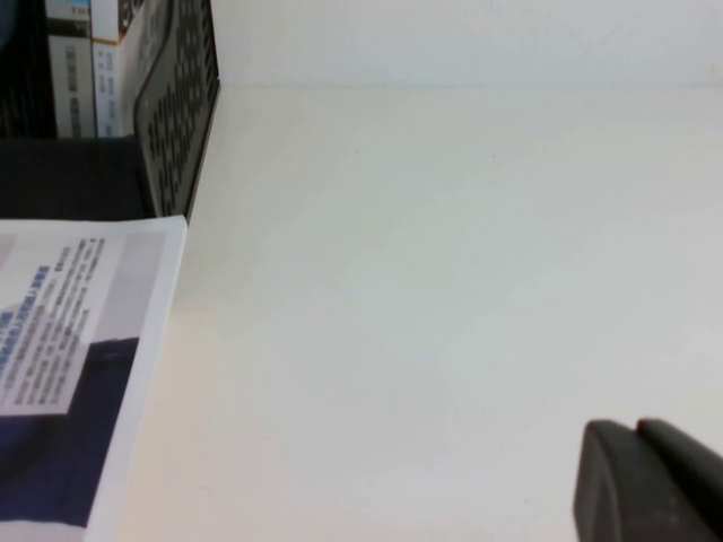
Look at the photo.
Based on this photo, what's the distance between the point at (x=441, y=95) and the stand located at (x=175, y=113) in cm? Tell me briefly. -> Estimated: 26.0cm.
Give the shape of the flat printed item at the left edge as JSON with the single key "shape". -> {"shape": "rectangle"}
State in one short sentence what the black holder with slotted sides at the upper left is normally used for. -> It is normally used to hold and organize items such as books.
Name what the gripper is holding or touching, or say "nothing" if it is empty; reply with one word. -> Nothing
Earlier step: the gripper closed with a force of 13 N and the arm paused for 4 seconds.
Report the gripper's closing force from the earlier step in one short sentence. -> The gripper closed with a force of 13 N.
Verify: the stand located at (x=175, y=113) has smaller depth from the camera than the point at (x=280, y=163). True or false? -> True.
